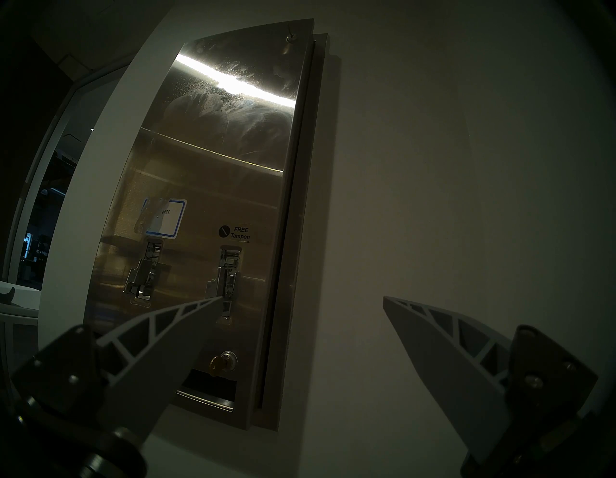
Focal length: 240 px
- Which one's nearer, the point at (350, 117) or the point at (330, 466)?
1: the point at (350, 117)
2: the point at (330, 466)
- 2
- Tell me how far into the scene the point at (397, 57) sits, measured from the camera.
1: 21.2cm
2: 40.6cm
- 2
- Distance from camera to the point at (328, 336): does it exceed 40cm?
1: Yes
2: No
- 2
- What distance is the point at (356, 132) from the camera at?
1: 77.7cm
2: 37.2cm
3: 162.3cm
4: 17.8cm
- 2
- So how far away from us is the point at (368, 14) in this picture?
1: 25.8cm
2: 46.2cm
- 2
